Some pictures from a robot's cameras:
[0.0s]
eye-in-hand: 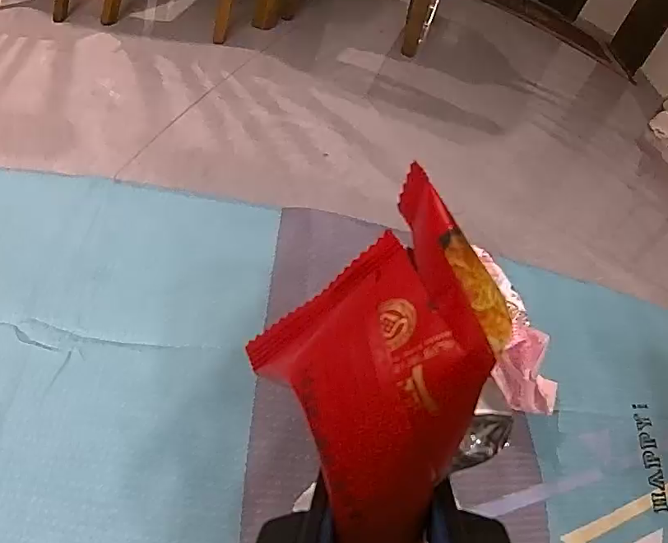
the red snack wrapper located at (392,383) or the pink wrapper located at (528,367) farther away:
the pink wrapper
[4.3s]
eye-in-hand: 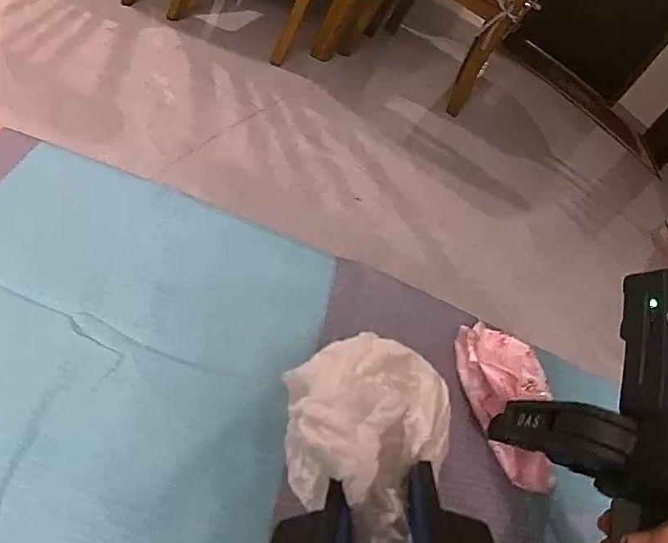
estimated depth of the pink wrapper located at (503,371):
314 mm
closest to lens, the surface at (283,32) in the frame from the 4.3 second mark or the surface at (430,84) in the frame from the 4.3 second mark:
the surface at (283,32) in the frame from the 4.3 second mark
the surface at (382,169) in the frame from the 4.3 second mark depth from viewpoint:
1166 mm
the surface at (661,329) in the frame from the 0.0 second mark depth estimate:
404 mm
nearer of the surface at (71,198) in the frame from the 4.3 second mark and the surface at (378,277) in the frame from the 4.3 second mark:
the surface at (71,198) in the frame from the 4.3 second mark
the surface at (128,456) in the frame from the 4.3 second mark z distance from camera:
223 mm
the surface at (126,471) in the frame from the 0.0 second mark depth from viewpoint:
209 mm
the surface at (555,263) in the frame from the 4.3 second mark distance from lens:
1247 mm
